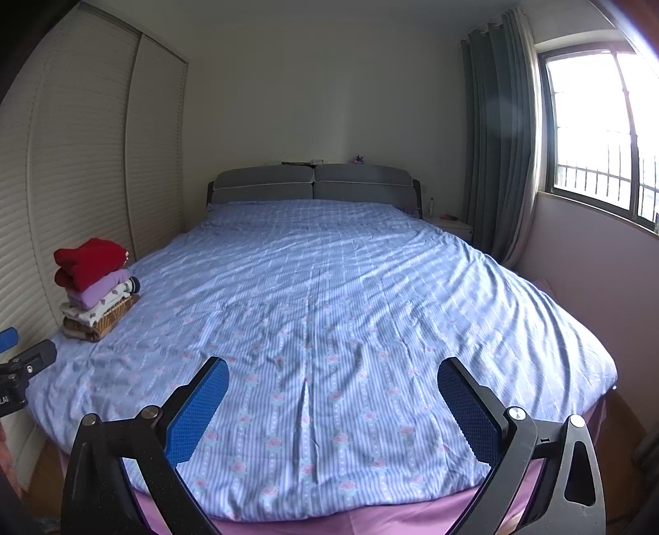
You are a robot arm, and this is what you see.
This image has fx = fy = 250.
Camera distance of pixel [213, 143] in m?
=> 2.028
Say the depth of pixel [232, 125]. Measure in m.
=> 1.980
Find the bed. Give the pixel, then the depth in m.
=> [329, 288], 0.727 meters
